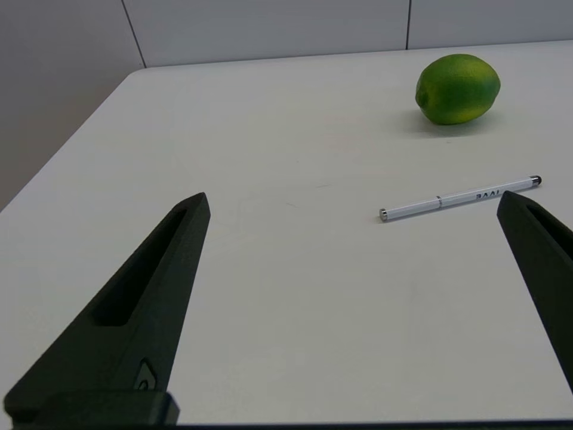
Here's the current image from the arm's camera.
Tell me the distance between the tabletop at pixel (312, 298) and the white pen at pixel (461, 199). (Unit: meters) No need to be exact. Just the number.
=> 0.15
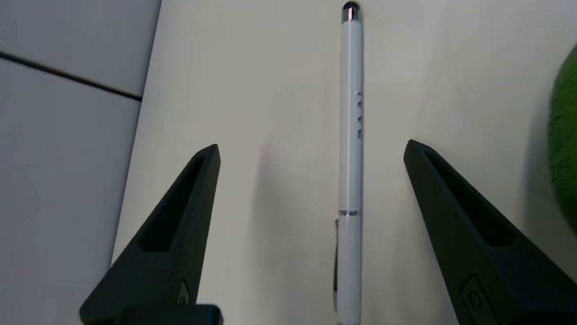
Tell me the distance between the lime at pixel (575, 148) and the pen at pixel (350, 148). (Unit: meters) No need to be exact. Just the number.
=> 0.08
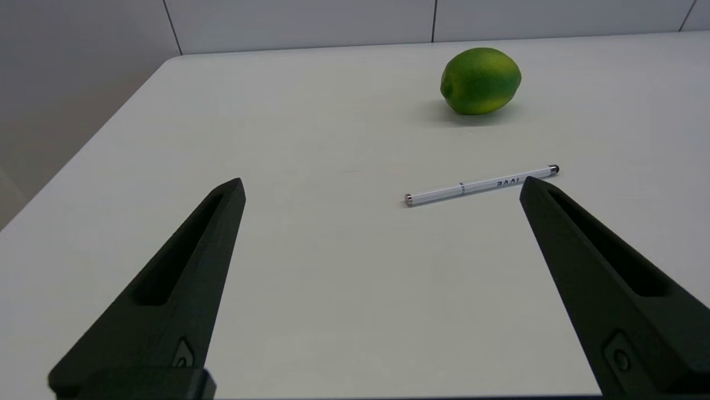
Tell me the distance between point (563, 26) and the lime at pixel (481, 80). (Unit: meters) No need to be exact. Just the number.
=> 0.35
